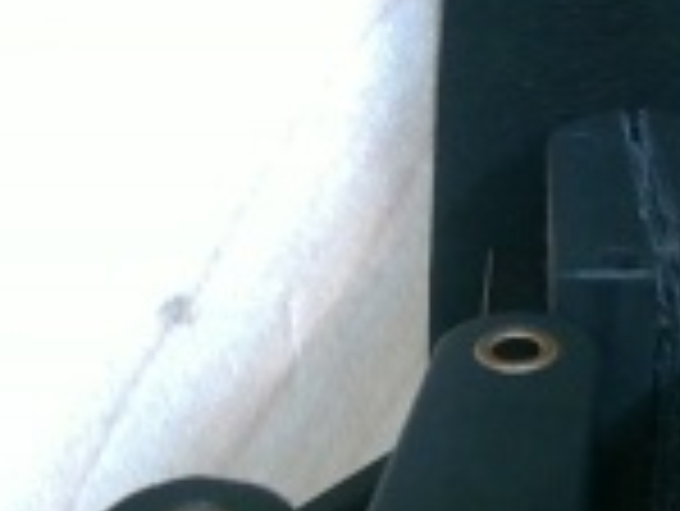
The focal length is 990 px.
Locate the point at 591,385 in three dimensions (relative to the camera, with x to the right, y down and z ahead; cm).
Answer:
(1.8, 1.0, 7.1)

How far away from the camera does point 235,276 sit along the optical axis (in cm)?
11.9

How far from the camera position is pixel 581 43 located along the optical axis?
0.115m

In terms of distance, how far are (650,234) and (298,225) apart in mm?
47

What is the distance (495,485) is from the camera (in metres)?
0.063

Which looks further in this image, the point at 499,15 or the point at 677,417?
the point at 499,15

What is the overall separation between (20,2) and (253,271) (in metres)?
0.045

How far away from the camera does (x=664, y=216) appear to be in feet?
0.291

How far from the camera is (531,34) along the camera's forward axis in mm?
116

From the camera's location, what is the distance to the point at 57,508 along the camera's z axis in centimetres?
11.2

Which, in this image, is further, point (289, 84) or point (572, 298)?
point (289, 84)

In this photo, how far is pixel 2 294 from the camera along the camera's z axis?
11.9cm

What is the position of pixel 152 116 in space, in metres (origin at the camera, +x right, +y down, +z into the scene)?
(-0.021, -0.017, 0.125)

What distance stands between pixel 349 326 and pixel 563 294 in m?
0.037

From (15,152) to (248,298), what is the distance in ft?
0.105

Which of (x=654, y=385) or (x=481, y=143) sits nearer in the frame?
(x=654, y=385)

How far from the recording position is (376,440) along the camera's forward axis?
4.41 inches

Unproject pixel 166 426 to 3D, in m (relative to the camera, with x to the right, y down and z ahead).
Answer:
(-0.018, 0.018, 0.114)

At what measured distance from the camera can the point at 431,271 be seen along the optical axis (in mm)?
113

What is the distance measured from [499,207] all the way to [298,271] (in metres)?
0.026

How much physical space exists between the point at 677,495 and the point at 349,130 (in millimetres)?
60
